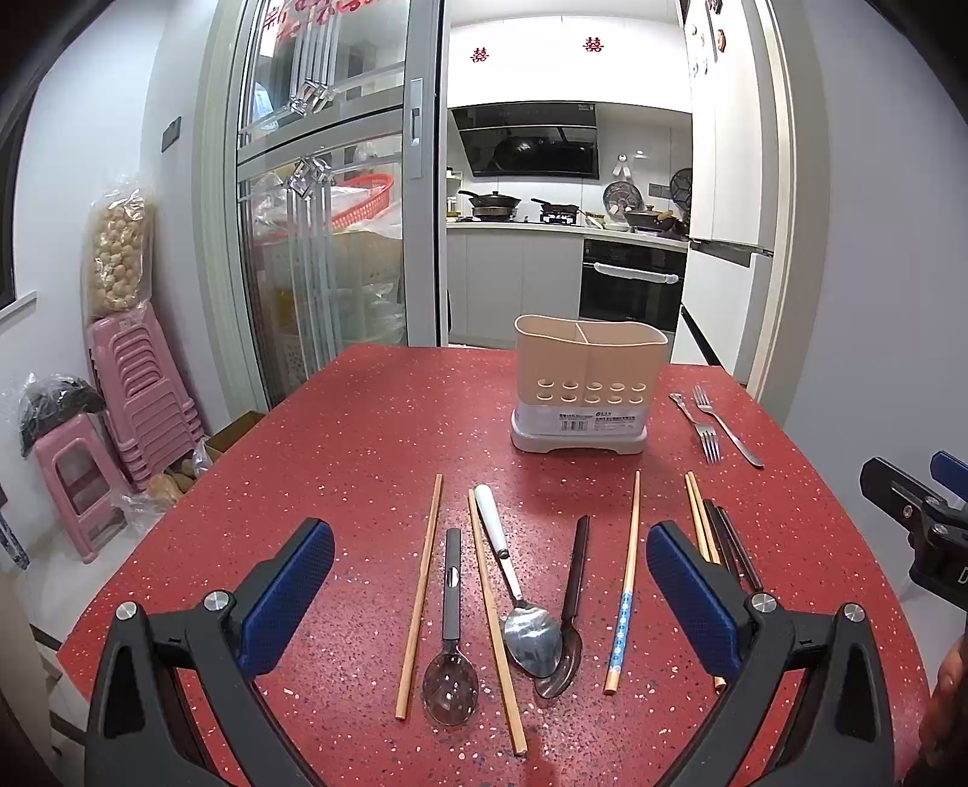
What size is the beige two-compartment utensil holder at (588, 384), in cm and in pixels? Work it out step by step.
True size ≈ 14.6 cm
Edges: (587, 449), (592, 321)
Apparent size = √((592 − 587)² + (449 − 321)²) = 128 px
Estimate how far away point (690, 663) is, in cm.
18.2
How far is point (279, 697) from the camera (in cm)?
15.8
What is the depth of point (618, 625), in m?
0.216
